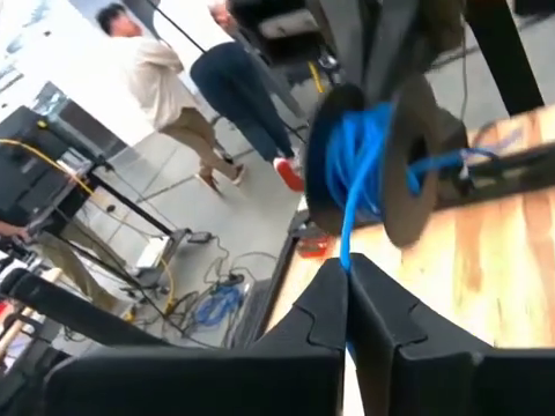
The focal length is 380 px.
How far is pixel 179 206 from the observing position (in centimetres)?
399.3

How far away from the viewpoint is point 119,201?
9.935ft

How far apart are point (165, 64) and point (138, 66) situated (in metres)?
0.173

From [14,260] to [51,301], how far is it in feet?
4.231

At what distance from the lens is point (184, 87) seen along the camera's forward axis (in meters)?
2.765

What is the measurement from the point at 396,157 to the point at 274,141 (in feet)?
8.530

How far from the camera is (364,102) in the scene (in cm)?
16.0

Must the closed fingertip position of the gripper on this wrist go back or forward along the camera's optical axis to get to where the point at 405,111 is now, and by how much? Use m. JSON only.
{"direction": "forward", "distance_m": 0.020}

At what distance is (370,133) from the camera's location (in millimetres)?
129

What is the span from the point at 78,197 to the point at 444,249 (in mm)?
2732

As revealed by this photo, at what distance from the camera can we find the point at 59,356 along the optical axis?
2361mm

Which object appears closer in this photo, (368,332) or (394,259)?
(368,332)

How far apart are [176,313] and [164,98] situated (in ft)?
4.959

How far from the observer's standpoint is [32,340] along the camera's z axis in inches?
95.97

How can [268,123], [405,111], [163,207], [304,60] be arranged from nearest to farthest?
[405,111], [304,60], [268,123], [163,207]

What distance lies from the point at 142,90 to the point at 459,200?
8.300ft

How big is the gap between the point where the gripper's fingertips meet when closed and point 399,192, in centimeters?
4.1

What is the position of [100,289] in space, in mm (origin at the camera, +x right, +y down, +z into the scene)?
(-1421, 659, 3145)

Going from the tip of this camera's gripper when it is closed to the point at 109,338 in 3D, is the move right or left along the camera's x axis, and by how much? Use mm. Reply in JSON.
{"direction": "left", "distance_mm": 840}

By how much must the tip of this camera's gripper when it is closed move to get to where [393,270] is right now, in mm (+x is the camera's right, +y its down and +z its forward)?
(171, 84, 492)

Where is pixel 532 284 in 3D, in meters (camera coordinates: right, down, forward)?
(0.317, 0.096, 0.435)

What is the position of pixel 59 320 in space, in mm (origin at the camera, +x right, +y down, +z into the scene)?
(-989, 516, 1791)

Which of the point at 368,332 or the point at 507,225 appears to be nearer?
the point at 368,332

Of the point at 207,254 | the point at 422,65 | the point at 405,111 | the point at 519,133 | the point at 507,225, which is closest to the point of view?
the point at 405,111

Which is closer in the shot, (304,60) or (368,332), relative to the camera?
(368,332)

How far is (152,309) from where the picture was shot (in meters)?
2.976

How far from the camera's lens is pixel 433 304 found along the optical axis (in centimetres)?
51.3
